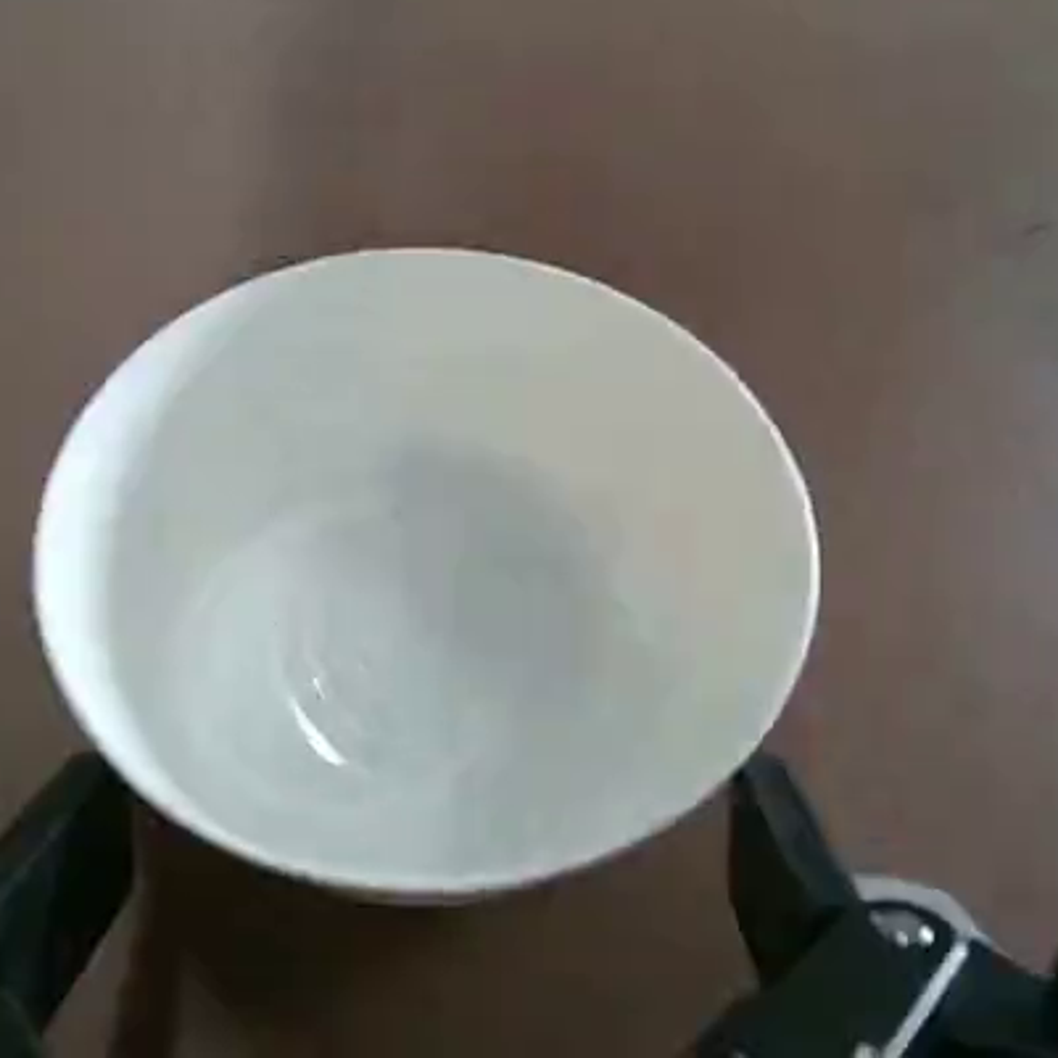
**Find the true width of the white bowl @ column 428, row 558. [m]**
0.108 metres

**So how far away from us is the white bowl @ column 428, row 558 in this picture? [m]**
0.182 metres

